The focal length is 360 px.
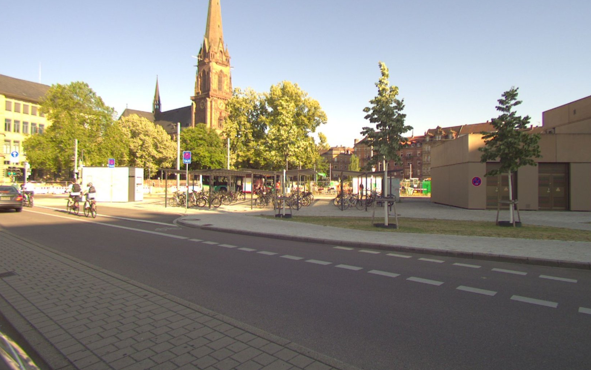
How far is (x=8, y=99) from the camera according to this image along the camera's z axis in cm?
7594

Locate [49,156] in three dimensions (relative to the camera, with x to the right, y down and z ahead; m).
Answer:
(-45.46, -5.27, 67.25)

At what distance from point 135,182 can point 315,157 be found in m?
42.0

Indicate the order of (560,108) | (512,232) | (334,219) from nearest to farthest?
(512,232) < (334,219) < (560,108)

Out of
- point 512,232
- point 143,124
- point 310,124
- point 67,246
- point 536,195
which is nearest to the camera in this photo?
point 67,246

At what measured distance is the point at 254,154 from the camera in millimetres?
67215

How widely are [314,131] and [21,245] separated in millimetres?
61944

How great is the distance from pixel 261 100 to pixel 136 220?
62276 millimetres

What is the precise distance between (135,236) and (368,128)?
336 inches

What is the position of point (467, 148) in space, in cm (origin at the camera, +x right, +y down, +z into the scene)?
(1066, -219, 2215)

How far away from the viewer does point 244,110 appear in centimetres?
7040

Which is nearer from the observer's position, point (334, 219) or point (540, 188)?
point (334, 219)

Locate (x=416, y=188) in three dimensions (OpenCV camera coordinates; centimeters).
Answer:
(1761, 42, 5218)

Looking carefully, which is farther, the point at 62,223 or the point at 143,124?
the point at 143,124

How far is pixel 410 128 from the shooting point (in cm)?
1329

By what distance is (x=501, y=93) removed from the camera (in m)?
15.2

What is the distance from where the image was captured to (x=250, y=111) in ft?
242

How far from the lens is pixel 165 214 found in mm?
18441

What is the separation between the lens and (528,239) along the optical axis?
10.2 metres

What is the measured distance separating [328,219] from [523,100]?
33.9ft

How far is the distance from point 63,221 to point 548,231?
18903 millimetres

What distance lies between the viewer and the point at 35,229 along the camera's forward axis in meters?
11.9

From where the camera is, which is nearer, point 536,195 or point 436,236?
point 436,236
